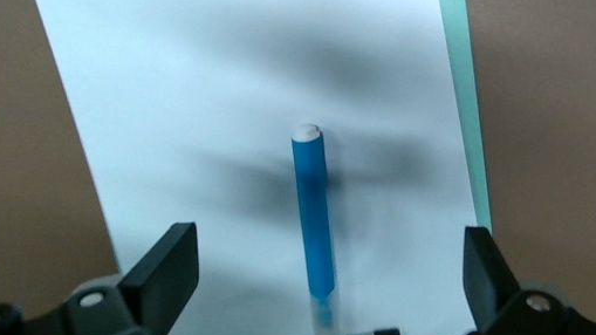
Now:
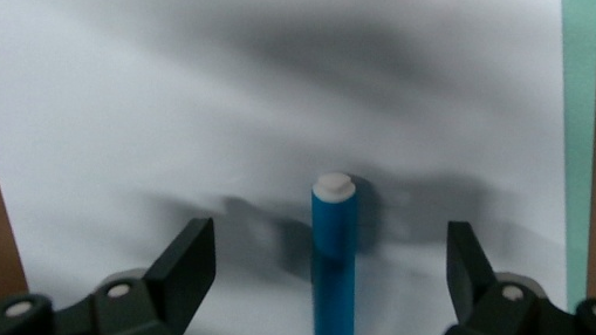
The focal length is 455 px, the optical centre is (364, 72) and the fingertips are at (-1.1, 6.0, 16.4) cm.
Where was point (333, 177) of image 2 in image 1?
[304, 126]
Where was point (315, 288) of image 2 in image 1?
[301, 205]
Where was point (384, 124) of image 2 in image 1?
[337, 90]
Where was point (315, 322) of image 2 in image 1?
[303, 235]
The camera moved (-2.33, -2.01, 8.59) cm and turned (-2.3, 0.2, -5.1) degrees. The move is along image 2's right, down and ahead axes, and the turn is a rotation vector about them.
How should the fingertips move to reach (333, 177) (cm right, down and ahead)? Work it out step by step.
In image 1: (304, 126)
Lens distortion: small
Without the rotation = (304, 126) rotated by (2.3, -0.2, 5.1) degrees = (299, 102)
Shift in y = 102 - 177 = -75 px
Pixels from centre = 102 - 72 = 30 px
Depth = (focal length × move down - pixels from centre × move ahead) / shift = (455 × (-2.01) - 30 × 8.59) / (-75) = (-914.55 - 257.7) / (-75) = -1172.25 / (-75) = 15.6 cm
Right of the camera = (x - centre x) × depth / focal length = (333 - 364) × 15.6 / 455 = -1.1 cm
Down from the camera = (y - centre y) × depth / focal length = (177 - 72) × 15.6 / 455 = 3.6 cm
Offset = (right, down, depth) - fingertips = (-1.1, 3.6, 15.6) - (-1.1, 6.0, 16.4) = (0.0, -2.4, -0.8) cm
Between the fingers? no
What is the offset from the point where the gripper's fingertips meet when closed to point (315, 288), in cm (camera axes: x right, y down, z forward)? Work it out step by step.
In image 1: (301, 205)
Lens distortion: small
Without the rotation = (301, 205) rotated by (2.3, -0.2, 5.1) degrees = (289, 179)
Shift in y = 179 - 288 = -109 px
Pixels from centre = 179 - 72 = 107 px
Depth = (focal length × move down - pixels from centre × move ahead) / shift = (455 × (-2.01) - 107 × 8.59) / (-109) = (-914.55 - 919.13) / (-109) = -1833.68 / (-109) = 16.8 cm
Right of the camera = (x - centre x) × depth / focal length = (315 - 364) × 16.8 / 455 = -1.8 cm
Down from the camera = (y - centre y) × depth / focal length = (288 - 72) × 16.8 / 455 = 8.0 cm
Offset = (right, down, depth) - fingertips = (-1.8, 8.0, 16.8) - (-1.1, 6.0, 16.4) = (-0.7, 2.0, 0.4) cm
Between the fingers? no
